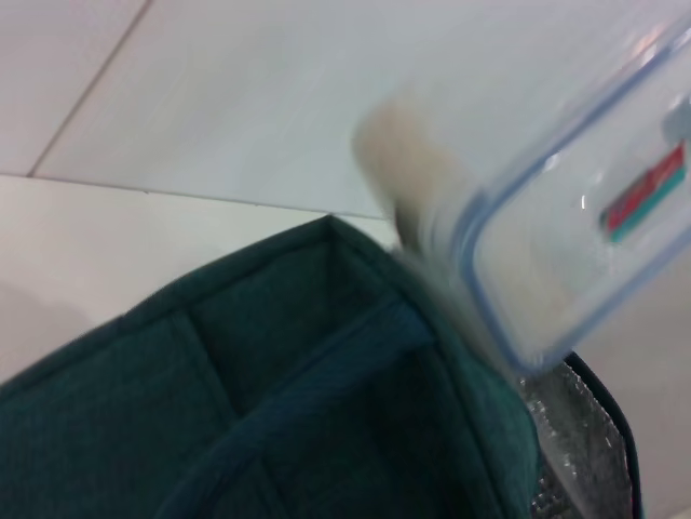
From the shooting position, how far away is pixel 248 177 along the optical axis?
1.888ft

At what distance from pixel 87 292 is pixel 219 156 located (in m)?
0.152

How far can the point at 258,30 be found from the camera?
41.9 cm

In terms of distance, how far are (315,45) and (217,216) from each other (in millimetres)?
189

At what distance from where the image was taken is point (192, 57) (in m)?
0.409

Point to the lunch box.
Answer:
[561, 207]

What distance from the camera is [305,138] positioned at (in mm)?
563

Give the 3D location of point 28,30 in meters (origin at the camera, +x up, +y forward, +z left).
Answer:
(0.116, 0.333, 0.155)

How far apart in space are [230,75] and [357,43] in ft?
0.334

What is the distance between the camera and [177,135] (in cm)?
47.2

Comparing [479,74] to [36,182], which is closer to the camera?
[36,182]

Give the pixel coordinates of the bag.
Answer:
(271, 411)

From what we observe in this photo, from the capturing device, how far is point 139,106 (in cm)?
42.4

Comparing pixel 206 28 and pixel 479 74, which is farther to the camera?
pixel 479 74

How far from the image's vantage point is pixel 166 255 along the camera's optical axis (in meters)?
0.513

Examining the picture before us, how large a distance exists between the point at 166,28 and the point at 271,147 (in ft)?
0.588

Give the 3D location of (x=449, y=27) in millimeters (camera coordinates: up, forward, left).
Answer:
(185, 523, -88)

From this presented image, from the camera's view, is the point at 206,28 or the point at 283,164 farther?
the point at 283,164

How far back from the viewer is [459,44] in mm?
551
